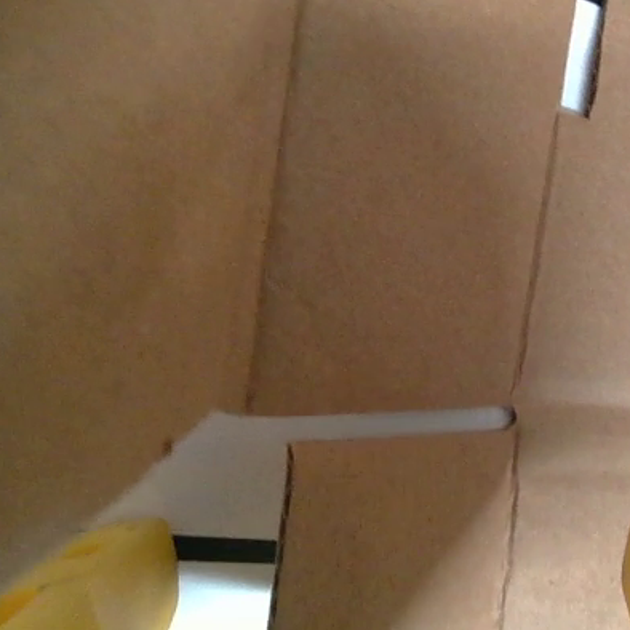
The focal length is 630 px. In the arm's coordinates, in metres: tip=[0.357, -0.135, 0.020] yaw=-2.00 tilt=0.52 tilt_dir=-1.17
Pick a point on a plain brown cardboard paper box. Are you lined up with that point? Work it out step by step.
Plain brown cardboard paper box: pixel (255, 160)
Going straight down, the gripper lands at: (377, 523)
Gap right in the image ≈ -0.020 m
Gap up in the image ≈ 0.055 m
Image right, in the arm's axes = (cos(yaw), sin(yaw)) = (cos(-2.00), sin(-2.00)) = (-0.416, -0.909)
Image up, in the arm's axes = (-sin(yaw), cos(yaw)) = (0.909, -0.416)
Move = gap right × image right + gap up × image up = -0.020 × (-0.416, -0.909) + 0.055 × (0.909, -0.416) = (0.058, -0.005) m
New position = tip + move = (0.357, -0.135) + (0.058, -0.005) = (0.415, -0.140) m
Length of the move = √(0.058² + (-0.005)²) = 0.058 m
Lined up (within 0.02 m)? 0.058 ≥ 0.02, so no
